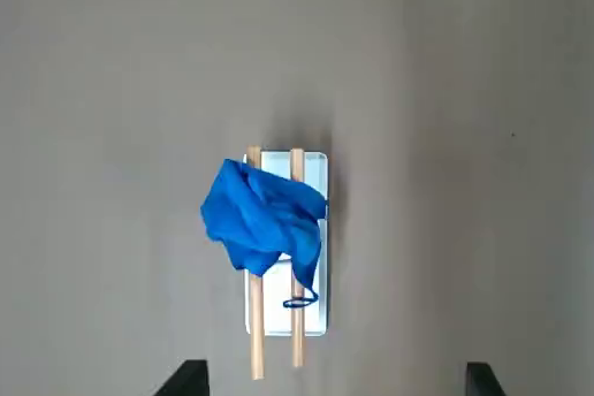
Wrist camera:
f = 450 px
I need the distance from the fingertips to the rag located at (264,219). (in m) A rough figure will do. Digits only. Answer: 0.27
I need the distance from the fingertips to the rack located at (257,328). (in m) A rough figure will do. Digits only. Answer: 0.34
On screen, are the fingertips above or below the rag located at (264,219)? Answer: below
